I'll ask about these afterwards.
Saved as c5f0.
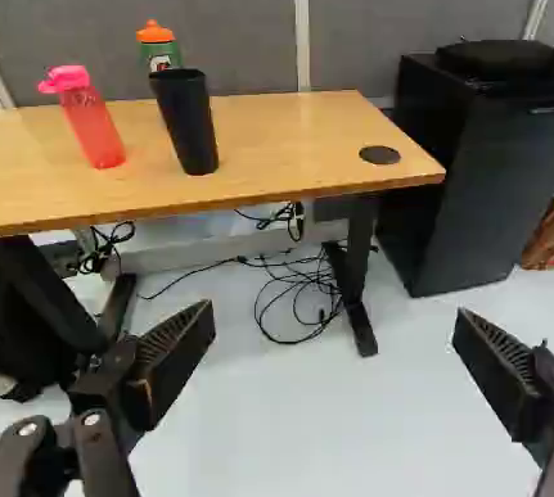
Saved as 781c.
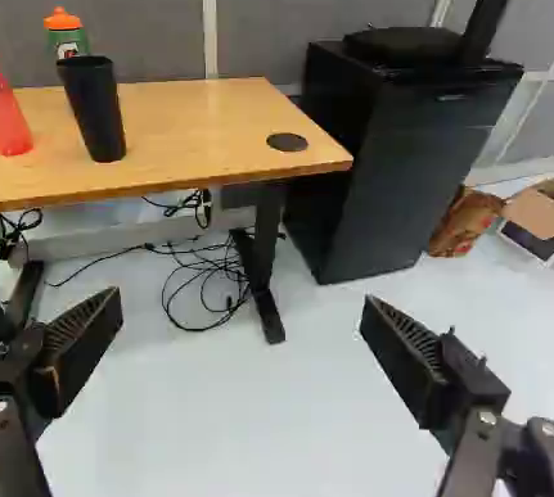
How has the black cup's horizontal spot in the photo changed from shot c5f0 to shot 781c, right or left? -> left
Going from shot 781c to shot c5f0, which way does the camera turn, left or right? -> left
